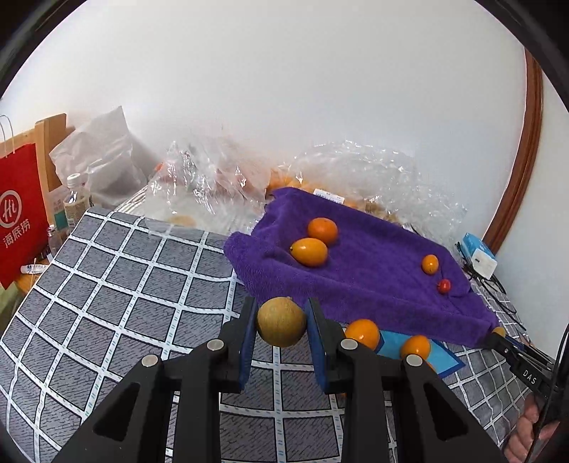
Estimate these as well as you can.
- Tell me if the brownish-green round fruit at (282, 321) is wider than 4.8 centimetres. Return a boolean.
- false
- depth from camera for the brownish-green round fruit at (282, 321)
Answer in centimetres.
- 9.8 centimetres
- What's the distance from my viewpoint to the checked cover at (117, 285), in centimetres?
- 15.7 centimetres
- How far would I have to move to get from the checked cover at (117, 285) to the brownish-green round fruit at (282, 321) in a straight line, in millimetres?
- 161 millimetres
